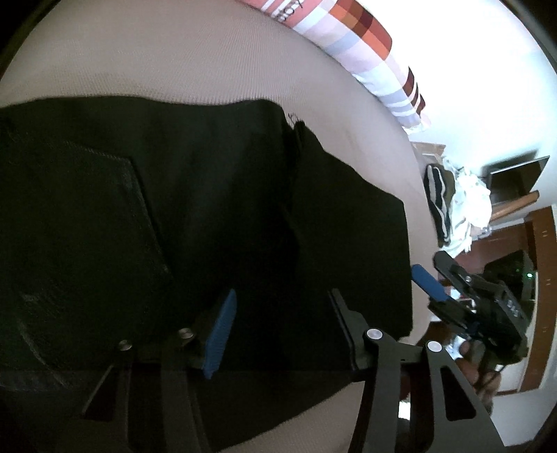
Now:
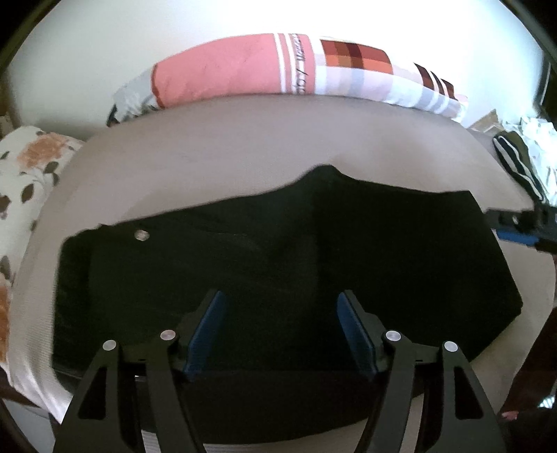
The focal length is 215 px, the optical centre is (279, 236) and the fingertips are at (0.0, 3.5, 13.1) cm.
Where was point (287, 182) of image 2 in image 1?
[220, 101]
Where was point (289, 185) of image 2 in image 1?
[220, 105]
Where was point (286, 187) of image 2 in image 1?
[214, 108]
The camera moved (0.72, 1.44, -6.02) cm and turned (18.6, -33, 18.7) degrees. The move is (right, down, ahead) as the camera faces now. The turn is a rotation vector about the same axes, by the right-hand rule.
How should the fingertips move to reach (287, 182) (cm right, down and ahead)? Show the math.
Match in image 1: (220, 101)
Lens distortion: too large to triangulate
Depth ≈ 24.4 cm
Right of the camera ≈ 0.9 cm
Down from the camera ≈ -6.3 cm
Offset = (right, down, depth) - fingertips = (0.9, -6.3, 24.4) - (0.0, 3.5, 13.1) = (0.9, -9.8, 11.3) cm
Between the fingers? no
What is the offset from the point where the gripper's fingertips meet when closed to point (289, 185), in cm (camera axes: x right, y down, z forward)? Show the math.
Match in image 1: (220, 105)
Lens distortion: too large to triangulate
Depth ≈ 22.1 cm
Right of the camera ≈ 1.1 cm
Down from the camera ≈ -5.4 cm
Offset = (right, down, depth) - fingertips = (1.1, -5.4, 22.1) - (0.0, 3.5, 13.1) = (1.1, -8.9, 9.0) cm
Between the fingers? no
